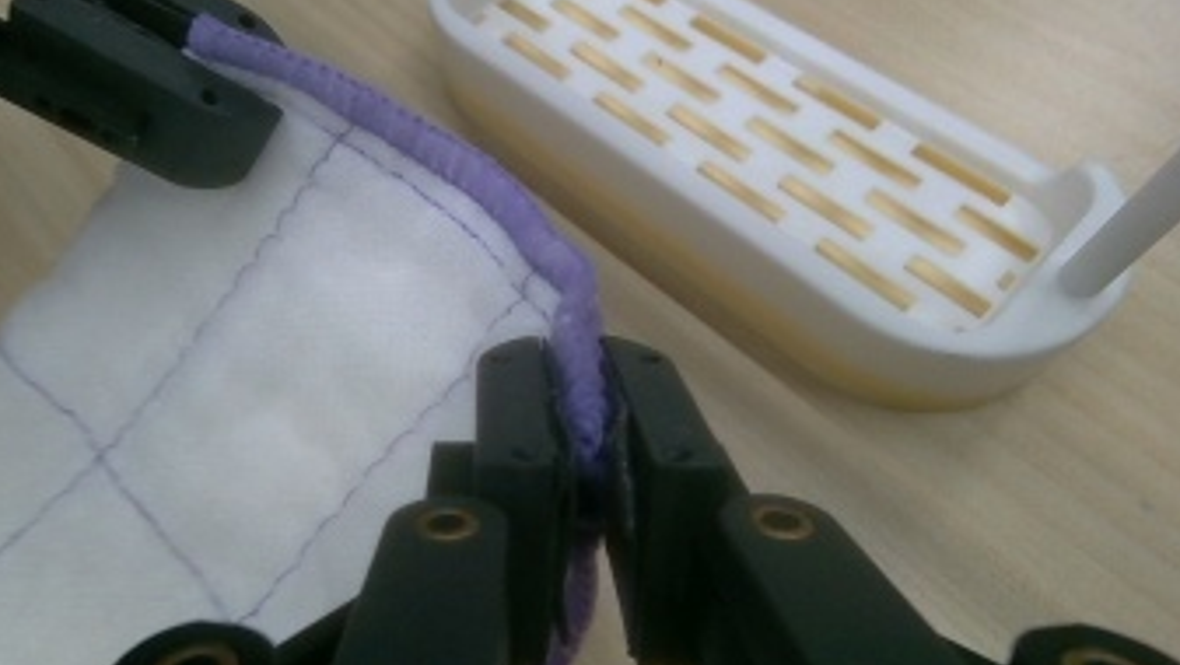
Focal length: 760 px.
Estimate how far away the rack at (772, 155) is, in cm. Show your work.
Real span ≈ 14.5 cm
Opposite edges: (448, 84), (1130, 271)
Span in the image = √((1130 − 448)² + (271 − 84)²) = 707 px
Depth = focal length × real span ÷ span in the image = 760 × 14.5 ÷ 707 = 15.6 cm
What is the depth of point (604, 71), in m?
0.185
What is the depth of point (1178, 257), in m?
0.164
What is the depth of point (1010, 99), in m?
0.186
